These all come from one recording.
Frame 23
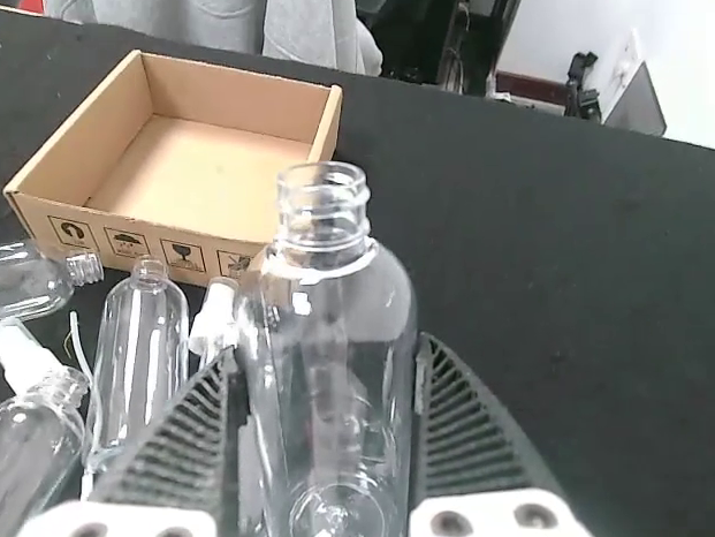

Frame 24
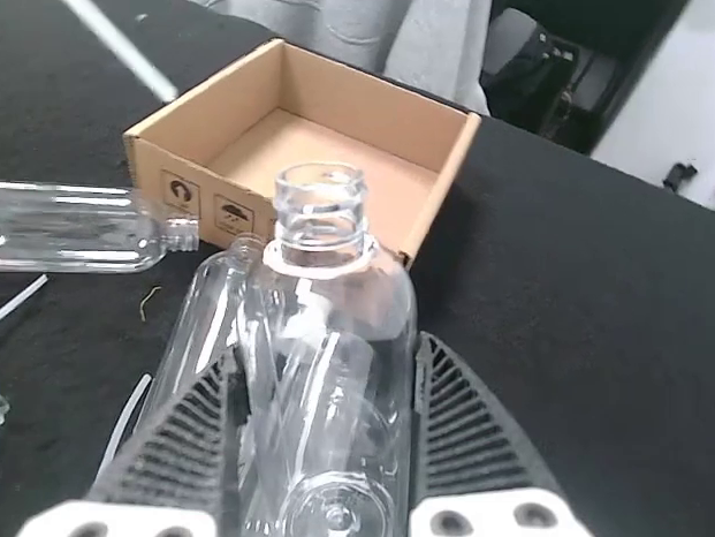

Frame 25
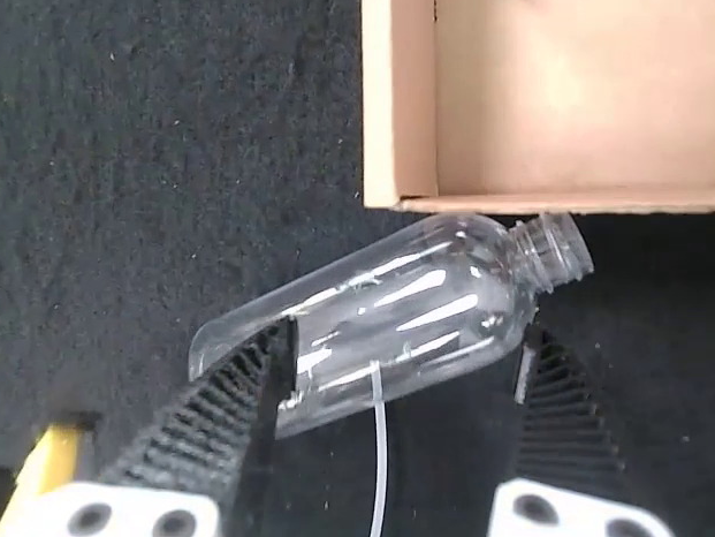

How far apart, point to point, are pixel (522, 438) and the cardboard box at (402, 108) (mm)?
They're about 74 millimetres apart.
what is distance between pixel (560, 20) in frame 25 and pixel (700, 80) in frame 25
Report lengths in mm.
It comes to 39 millimetres.
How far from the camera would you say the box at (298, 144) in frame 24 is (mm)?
Roughly 365 millimetres from the viewpoint.
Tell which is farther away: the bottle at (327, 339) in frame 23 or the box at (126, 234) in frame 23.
The box is deeper.
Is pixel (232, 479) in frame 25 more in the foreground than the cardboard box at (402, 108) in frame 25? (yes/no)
yes
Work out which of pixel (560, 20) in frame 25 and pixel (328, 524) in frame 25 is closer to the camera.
Pixel (560, 20) in frame 25 is the nearer one.
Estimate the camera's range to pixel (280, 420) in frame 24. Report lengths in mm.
116 millimetres.
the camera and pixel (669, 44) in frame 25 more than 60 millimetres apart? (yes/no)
yes
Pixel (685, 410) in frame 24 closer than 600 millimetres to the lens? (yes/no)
yes
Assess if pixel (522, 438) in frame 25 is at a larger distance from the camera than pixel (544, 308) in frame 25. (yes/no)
no
